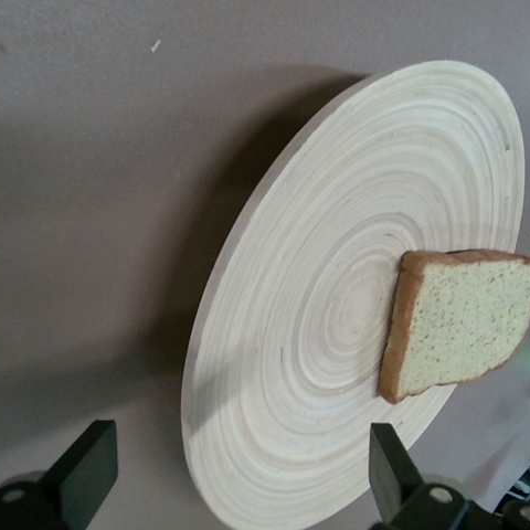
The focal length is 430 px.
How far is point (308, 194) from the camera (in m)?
0.193
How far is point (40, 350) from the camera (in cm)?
17.0
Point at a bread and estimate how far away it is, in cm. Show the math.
Location: (463, 304)
Edges: (450, 382), (475, 250)
Apparent size = √((475 − 450)² + (382 − 250)²) = 134 px
Physical size ≈ 10.6 cm
Depth = focal length × physical size / apparent size = 430 × 10.6 / 134 = 34.0 cm
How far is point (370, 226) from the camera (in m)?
0.256
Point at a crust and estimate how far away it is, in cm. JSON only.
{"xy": [414, 262], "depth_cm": 28.6}
